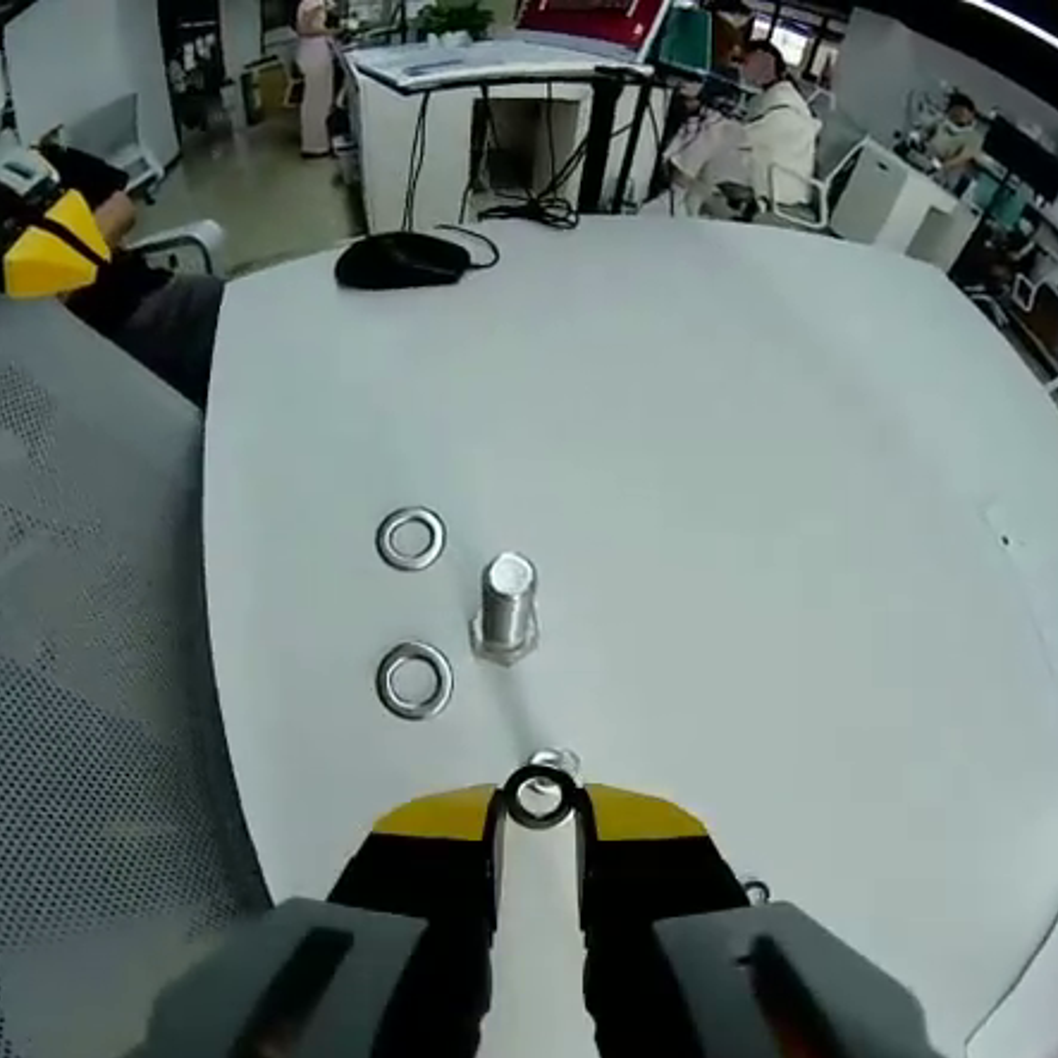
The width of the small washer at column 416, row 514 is 3.5 cm.
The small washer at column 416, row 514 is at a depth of 26.1 cm.
